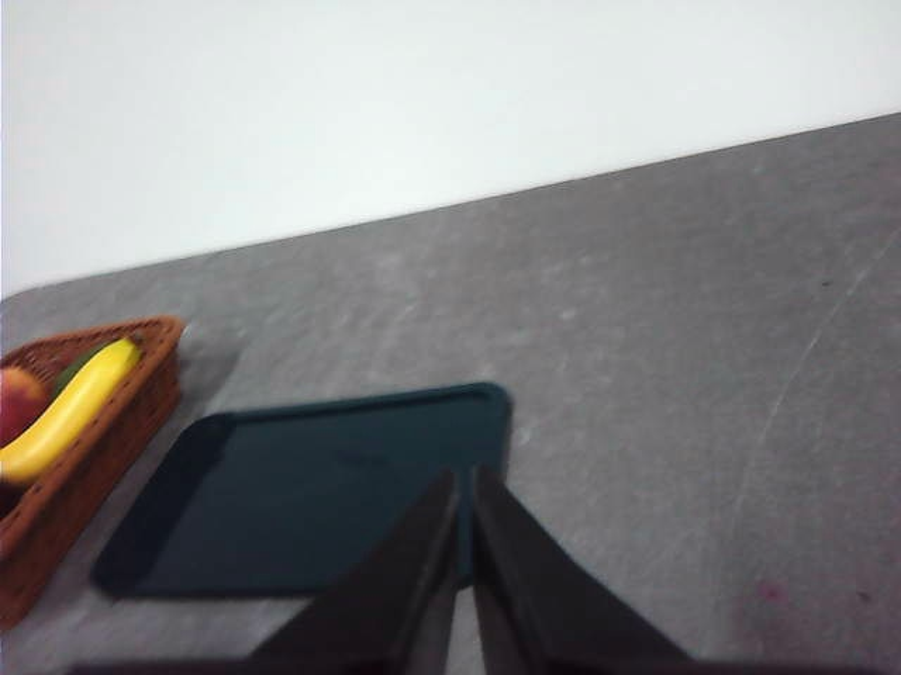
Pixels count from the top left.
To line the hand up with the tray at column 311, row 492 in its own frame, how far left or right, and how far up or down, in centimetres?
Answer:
Left by 9.9 cm; down by 17.7 cm
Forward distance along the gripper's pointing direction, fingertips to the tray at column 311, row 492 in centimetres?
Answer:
About 25.0 cm
